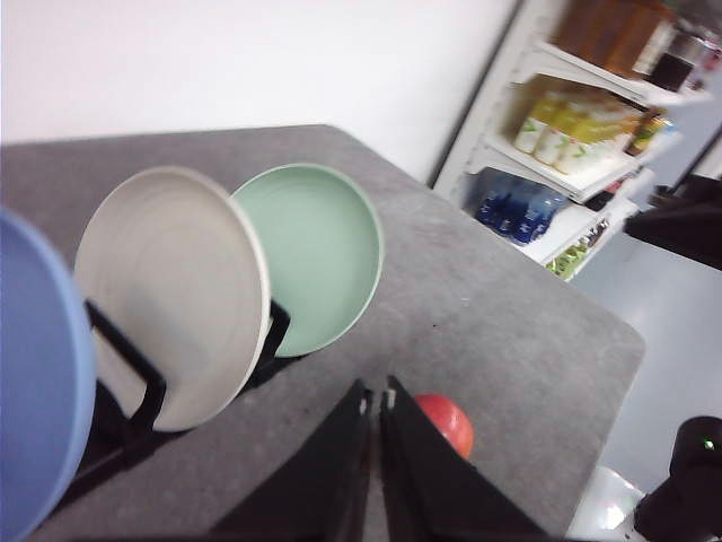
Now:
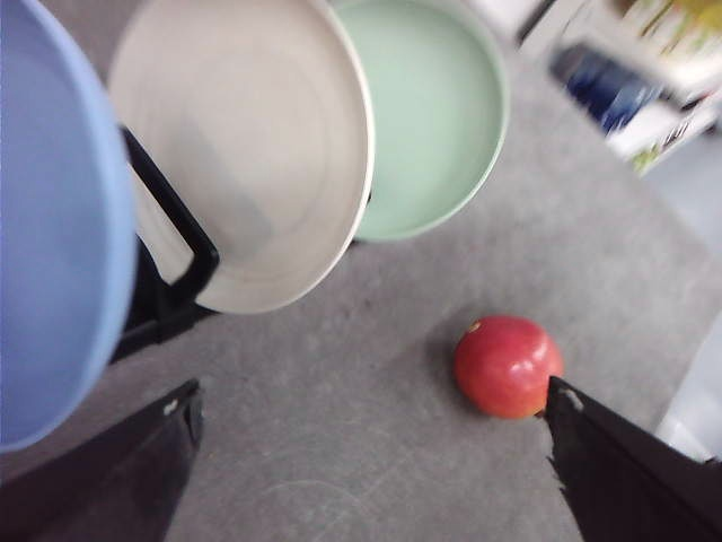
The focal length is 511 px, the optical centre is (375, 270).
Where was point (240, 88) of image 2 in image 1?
[174, 257]
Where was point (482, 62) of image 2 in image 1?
[360, 207]
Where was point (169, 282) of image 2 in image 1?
[130, 416]
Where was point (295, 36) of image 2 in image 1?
[207, 215]
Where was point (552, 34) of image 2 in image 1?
[460, 167]
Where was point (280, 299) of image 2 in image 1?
[218, 408]
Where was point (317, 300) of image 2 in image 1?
[261, 414]
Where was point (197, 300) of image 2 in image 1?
[154, 426]
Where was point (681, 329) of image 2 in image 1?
[600, 389]
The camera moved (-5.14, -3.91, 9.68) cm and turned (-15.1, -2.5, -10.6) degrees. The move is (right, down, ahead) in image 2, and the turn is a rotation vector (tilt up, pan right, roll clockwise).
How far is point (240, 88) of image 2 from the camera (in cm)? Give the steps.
In image 1: (174, 257)
Lens distortion: small
With the camera's turn undone = (174, 257) rotated by (15.1, 2.5, 10.6) degrees = (208, 83)
Parallax in x = 208 − 240 = -32 px
Pixels from centre = 208 − 375 = -167 px
Depth = (focal length × move right − pixels from centre × move ahead) / parallax = (511 × (-5.14) − (-167) × 9.68) / (-32) = (-2626.54 − (-1616.56)) / (-32) = -1009.98 / (-32) = 31.6 cm
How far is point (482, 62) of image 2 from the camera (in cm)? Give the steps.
In image 1: (360, 207)
Lens distortion: small
With the camera's turn undone = (360, 207) rotated by (15.1, 2.5, 10.6) degrees = (408, 63)
Parallax in x = 408 − 482 = -74 px
Pixels from centre = 408 − 375 = 33 px
Depth = (focal length × move right − pixels from centre × move ahead) / parallax = (511 × (-5.14) − 33 × 9.68) / (-74) = (-2626.54 − 319.44) / (-74) = -2945.98 / (-74) = 39.8 cm
